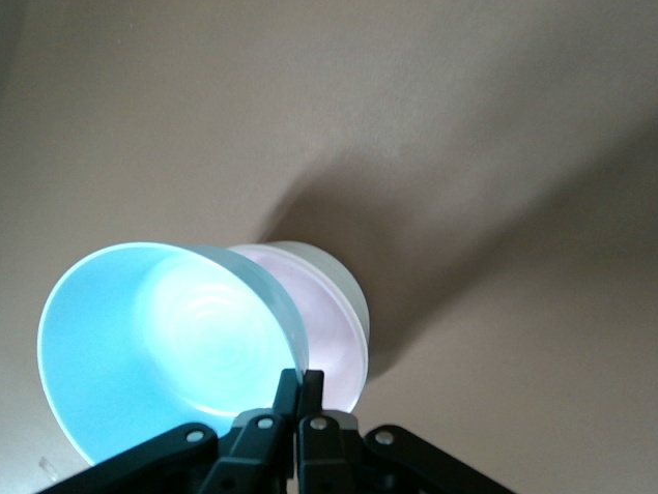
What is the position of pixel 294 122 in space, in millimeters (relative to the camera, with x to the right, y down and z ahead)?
(-20, -74, 239)

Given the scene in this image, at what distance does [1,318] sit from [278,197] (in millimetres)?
350

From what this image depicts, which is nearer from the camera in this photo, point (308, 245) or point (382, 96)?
point (382, 96)

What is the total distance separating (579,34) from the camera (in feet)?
0.584

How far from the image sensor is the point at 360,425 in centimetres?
28.2

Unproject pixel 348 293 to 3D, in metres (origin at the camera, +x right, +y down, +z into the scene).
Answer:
(0.011, 0.026, 0.228)

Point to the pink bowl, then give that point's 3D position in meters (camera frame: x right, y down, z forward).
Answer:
[339, 329], at (0.006, 0.047, 0.227)

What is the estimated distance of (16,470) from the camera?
482 millimetres

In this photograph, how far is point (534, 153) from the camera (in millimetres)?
198

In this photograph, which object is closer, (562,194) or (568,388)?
(562,194)

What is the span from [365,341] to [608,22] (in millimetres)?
188

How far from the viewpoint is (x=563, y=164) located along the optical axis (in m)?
0.195

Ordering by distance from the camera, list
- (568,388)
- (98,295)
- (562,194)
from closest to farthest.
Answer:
(98,295), (562,194), (568,388)

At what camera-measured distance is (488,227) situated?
0.216m

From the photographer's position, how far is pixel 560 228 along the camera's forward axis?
0.203 metres

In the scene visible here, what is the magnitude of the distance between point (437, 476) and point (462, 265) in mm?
148

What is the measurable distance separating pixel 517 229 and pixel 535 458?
146 millimetres

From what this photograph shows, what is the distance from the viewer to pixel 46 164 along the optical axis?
1.065 ft
